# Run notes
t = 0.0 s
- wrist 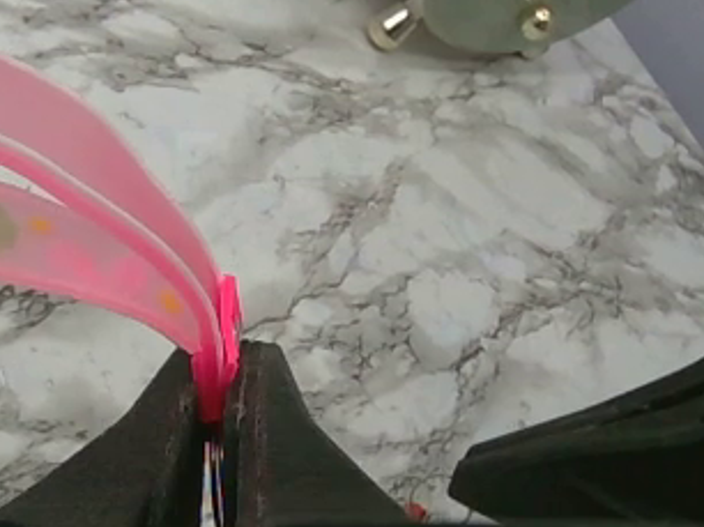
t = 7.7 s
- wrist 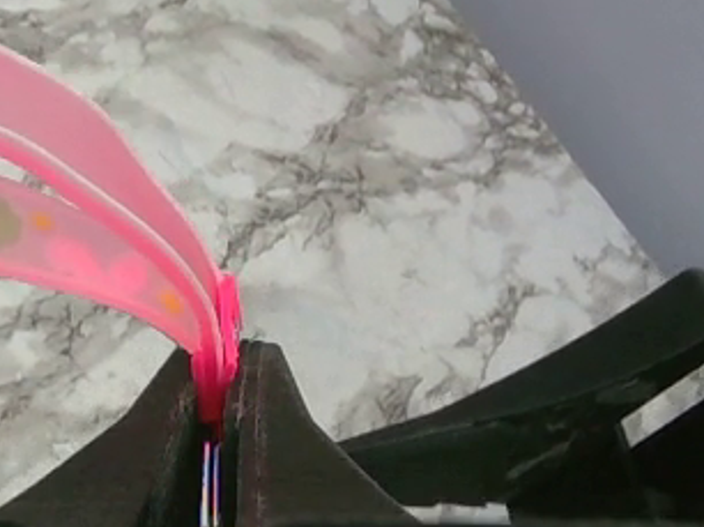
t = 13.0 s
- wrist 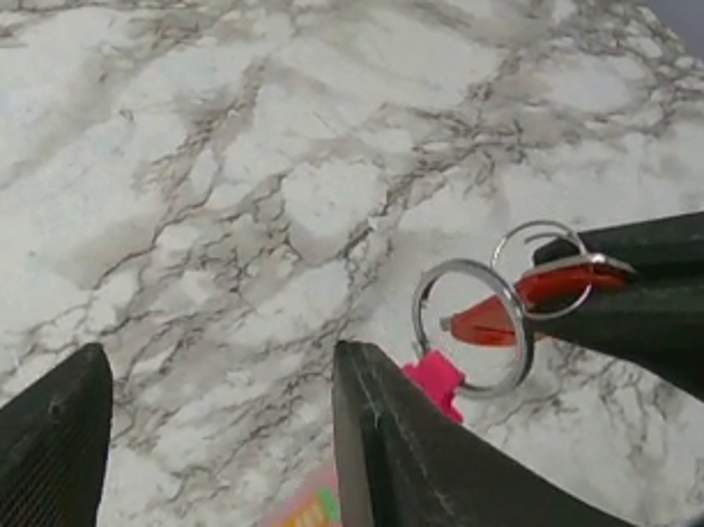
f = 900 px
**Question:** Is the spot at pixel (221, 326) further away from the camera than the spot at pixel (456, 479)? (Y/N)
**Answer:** Y

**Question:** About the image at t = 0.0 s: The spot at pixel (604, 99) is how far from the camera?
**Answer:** I'd say 0.707 metres.

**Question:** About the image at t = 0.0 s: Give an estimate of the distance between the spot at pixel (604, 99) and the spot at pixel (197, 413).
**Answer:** About 0.648 metres.

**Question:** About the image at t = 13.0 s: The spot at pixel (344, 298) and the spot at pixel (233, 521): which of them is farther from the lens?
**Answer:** The spot at pixel (344, 298) is further away.

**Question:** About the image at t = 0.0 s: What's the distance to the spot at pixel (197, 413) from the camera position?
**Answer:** I'd say 0.111 metres.

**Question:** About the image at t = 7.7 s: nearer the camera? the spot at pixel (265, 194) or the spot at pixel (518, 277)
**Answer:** The spot at pixel (265, 194) is closest.

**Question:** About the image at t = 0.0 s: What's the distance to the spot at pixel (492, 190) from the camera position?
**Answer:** Somewhere near 0.549 metres.

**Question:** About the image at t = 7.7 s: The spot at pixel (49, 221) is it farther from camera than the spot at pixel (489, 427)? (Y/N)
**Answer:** N

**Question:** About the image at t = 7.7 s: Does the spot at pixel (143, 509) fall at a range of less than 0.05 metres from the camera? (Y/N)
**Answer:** N

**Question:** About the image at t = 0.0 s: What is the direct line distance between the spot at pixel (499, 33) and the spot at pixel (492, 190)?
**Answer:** Around 0.106 metres, point to point.

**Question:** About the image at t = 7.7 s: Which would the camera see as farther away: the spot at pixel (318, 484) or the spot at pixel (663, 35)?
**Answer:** Probably the spot at pixel (663, 35).

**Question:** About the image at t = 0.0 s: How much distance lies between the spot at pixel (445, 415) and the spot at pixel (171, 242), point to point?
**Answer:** Straight line: 0.321 metres.

